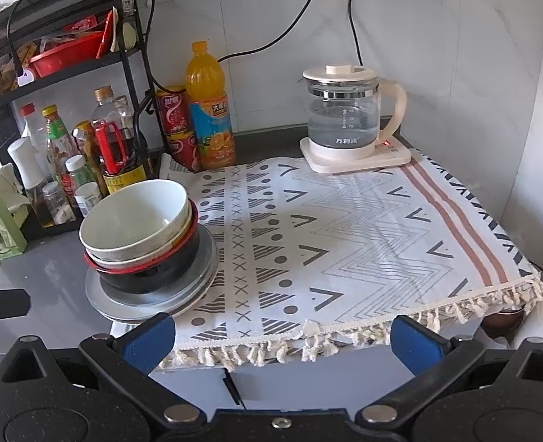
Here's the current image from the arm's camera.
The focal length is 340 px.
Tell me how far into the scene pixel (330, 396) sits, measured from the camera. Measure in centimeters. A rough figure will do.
It's 53 centimeters away.
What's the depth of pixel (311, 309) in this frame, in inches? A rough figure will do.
I'd say 16 inches.
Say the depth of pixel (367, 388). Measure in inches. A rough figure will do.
Around 20 inches.
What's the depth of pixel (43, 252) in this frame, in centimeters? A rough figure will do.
That's 58 centimeters.
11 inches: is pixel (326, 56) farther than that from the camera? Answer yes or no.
Yes
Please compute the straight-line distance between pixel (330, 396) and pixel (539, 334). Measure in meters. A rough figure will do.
About 0.57 meters, straight-line.
